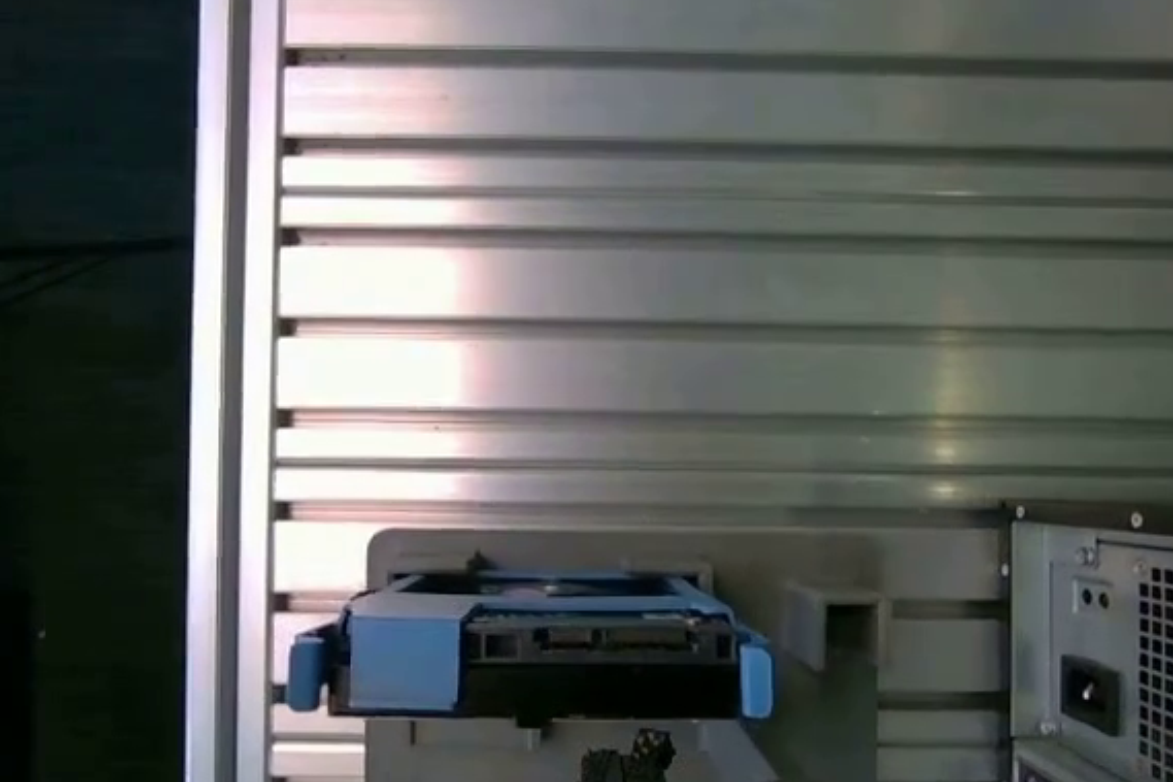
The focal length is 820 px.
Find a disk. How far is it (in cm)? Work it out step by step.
Position in the image: (530, 657)
Edges: (294, 641), (772, 656)
Span in pixels = √((772 - 294)² + (656 - 641)²) = 478 px
Physical span ≈ 11.2 cm
Distance = focal length · physical span / span in pixels = 820 · 11.2 / 478 = 19.2 cm
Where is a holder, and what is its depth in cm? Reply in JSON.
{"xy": [805, 624], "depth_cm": 31.9}
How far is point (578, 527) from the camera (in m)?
0.35
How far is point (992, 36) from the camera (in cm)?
35.5
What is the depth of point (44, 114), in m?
1.18
